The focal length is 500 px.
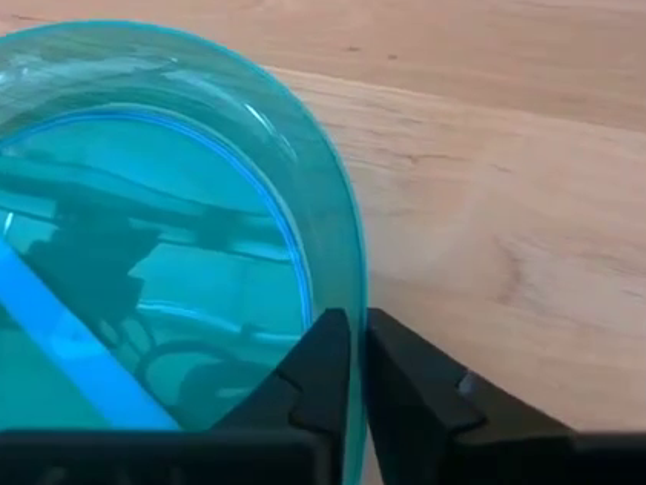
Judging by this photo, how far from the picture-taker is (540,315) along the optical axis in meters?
0.117

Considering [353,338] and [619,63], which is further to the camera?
[619,63]

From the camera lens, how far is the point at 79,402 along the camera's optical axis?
0.121 metres

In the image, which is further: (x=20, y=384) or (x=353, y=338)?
(x=20, y=384)

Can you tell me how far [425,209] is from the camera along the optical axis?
12.4 cm

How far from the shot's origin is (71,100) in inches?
5.25

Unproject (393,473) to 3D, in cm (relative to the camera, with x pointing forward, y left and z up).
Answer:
(8.1, -1.1, -3.8)

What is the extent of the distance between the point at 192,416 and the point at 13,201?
0.251 ft

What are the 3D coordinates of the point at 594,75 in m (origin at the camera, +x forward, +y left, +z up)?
(0.125, -0.067, 0.041)

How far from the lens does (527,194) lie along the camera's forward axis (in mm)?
122

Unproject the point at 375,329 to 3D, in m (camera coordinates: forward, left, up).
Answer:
(0.093, -0.010, -0.016)

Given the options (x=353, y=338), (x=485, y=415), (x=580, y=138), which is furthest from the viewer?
(x=580, y=138)

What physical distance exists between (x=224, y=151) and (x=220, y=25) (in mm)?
40

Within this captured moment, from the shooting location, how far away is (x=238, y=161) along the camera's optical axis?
12.7 cm

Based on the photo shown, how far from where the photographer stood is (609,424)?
11.1 cm

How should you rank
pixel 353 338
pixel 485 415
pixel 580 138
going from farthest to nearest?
pixel 580 138, pixel 353 338, pixel 485 415

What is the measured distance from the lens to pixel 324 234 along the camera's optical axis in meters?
0.123

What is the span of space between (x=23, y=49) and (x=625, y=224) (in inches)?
6.49

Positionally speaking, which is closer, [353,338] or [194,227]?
[353,338]

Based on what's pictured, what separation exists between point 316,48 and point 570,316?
0.093 meters

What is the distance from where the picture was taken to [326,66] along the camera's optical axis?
134 mm

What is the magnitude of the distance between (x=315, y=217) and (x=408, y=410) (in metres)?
0.062

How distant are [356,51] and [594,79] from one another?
0.196 ft
